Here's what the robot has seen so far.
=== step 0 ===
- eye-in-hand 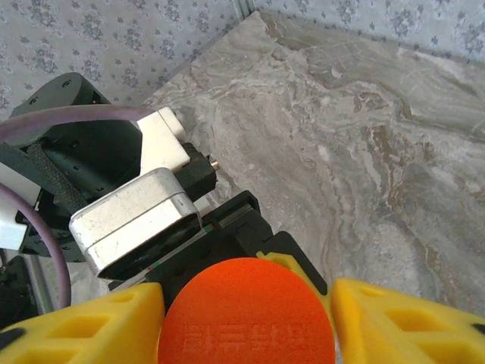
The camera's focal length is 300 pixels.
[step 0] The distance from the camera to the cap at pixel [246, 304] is 8.2 cm.
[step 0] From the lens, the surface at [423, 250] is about 33.2 cm away.
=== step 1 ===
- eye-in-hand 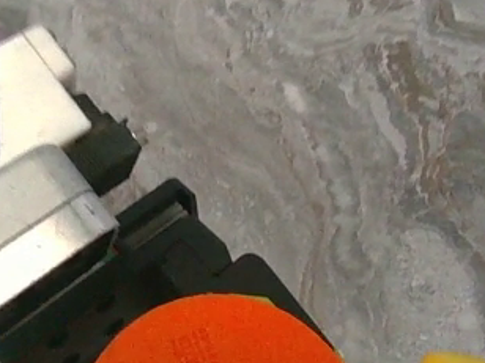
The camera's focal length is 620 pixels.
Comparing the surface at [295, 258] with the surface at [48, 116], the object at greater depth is the surface at [295, 258].
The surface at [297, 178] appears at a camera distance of 44.1 cm.
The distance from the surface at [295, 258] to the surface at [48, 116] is 29.6 cm.
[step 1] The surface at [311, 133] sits 45.8 cm from the camera.
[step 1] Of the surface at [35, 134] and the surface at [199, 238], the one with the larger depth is the surface at [199, 238].
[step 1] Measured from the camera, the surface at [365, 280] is 39.5 cm away.
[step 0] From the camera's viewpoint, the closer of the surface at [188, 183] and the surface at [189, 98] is the surface at [188, 183].
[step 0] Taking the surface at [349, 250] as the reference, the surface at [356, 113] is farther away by 11.0 cm.
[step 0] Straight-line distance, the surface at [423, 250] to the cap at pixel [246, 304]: 32.5 cm.
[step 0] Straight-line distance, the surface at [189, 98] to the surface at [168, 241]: 55.9 cm.
